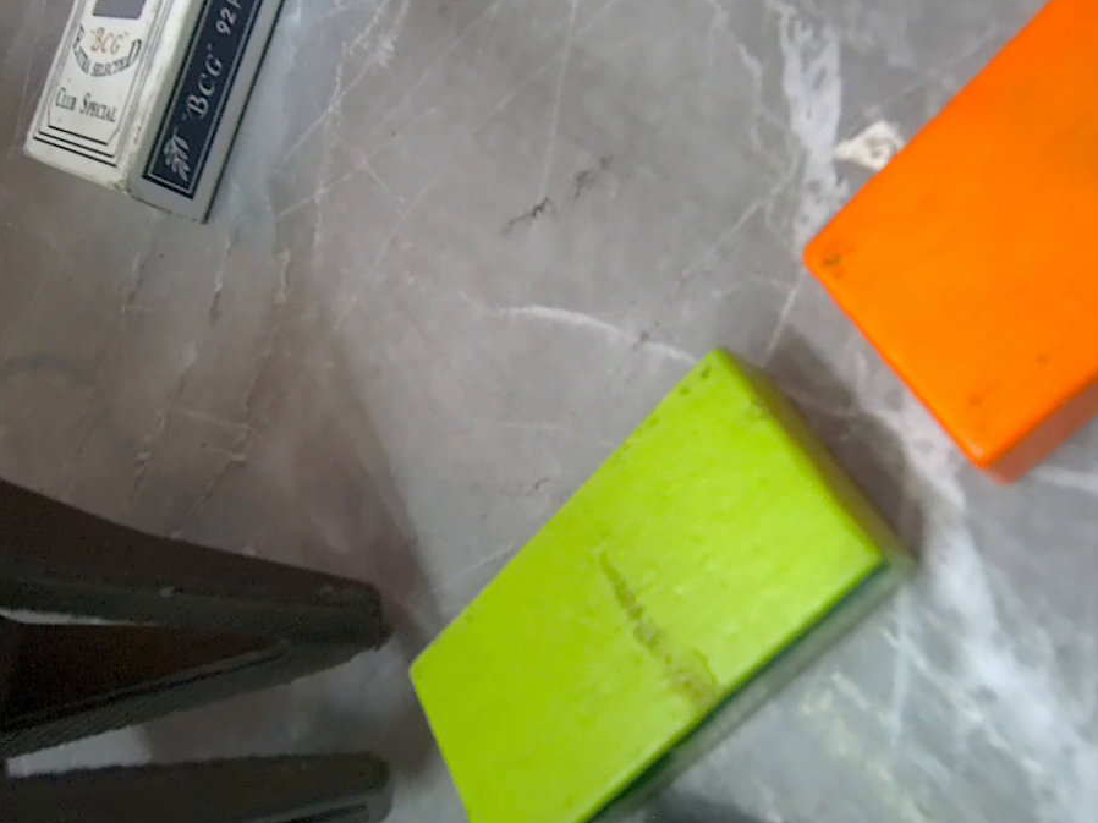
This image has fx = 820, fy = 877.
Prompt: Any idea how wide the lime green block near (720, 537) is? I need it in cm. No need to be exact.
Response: 3 centimetres

